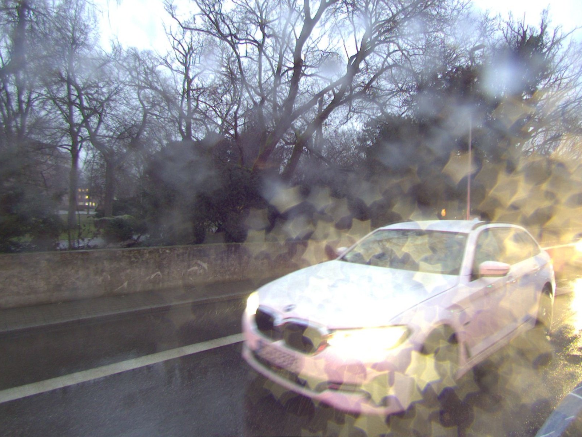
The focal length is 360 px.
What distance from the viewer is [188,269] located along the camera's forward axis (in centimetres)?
706

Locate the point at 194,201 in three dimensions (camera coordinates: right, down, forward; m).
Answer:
(-2.33, -0.40, 8.75)

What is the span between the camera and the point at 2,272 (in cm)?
521

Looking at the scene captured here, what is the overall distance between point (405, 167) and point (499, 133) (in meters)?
7.42

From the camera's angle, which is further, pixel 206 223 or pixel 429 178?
pixel 429 178

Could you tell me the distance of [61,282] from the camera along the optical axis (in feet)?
18.7

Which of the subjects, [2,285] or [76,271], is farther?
[76,271]

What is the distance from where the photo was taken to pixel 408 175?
14314 mm

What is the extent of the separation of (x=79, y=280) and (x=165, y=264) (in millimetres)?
1424

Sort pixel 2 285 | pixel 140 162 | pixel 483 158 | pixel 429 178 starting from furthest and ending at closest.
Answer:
pixel 140 162, pixel 483 158, pixel 429 178, pixel 2 285

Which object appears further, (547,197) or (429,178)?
(547,197)

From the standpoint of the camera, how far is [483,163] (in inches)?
777

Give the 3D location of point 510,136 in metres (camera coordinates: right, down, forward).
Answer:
(11.19, -4.03, 18.41)

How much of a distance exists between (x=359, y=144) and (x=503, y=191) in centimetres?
818

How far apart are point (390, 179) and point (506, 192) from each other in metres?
8.40

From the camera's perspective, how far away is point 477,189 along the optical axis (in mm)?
19280

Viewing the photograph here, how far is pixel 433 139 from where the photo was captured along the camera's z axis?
50.0ft

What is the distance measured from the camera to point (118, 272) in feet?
20.4

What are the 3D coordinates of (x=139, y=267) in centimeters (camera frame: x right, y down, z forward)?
(-270, 84, 643)

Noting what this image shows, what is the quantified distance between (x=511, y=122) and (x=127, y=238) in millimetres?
18318

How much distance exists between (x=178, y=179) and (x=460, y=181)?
14781 millimetres

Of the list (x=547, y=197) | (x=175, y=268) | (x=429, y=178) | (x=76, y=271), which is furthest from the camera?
(x=547, y=197)

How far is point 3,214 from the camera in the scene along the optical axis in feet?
21.5
